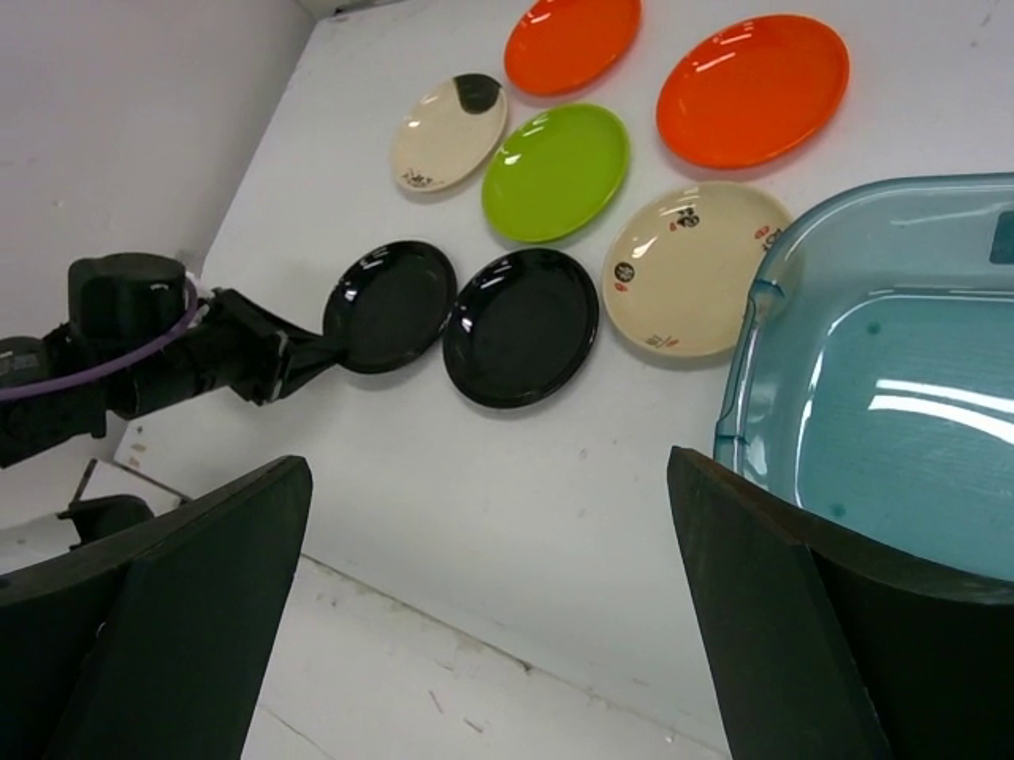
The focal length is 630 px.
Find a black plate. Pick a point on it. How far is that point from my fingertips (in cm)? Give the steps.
Where the fingertips would meet: at (487, 465), depth: about 14.9 cm
Black plate: at (523, 325), depth: about 55.2 cm
Forward = object depth - fingertip depth = 55.2 - 14.9 = 40.3 cm
Right of the fingertips: about 1.7 cm
Down from the fingertips: about -7.1 cm
Total distance = sqrt(forward^2 + right^2 + down^2) = sqrt(40.3^2 + 1.7^2 + (-7.1)^2) = 41.0 cm
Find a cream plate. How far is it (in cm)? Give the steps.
Location: (685, 260)
Edge pixels: (649, 348), (724, 182)
Apparent size = sqrt((724 - 649)^2 + (348 - 182)^2) = 182 px
Physical size: about 14.9 cm
Depth = focal length * physical size / apparent size = 630 * 14.9 / 182 = 51.6 cm
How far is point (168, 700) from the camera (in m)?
0.089
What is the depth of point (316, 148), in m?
0.810
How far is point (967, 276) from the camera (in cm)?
39.3
